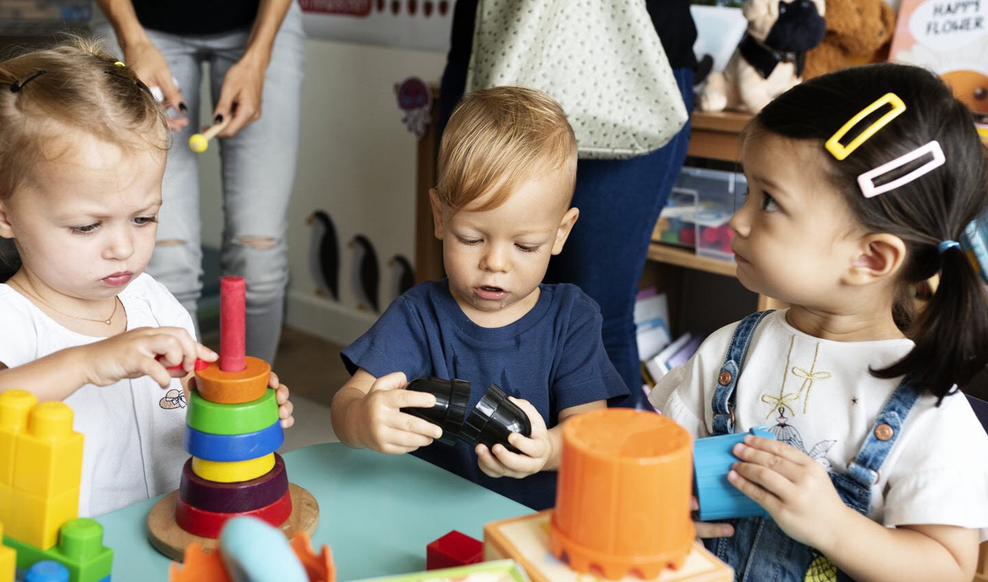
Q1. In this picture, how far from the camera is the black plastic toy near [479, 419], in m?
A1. 1.27 meters.

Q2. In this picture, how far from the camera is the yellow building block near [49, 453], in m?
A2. 1.08 meters.

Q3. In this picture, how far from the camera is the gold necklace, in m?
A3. 1.46 meters.

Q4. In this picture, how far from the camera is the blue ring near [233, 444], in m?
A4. 1.21 meters.

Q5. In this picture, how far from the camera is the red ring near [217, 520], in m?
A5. 1.22 meters.

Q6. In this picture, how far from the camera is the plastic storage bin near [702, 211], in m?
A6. 2.45 meters.

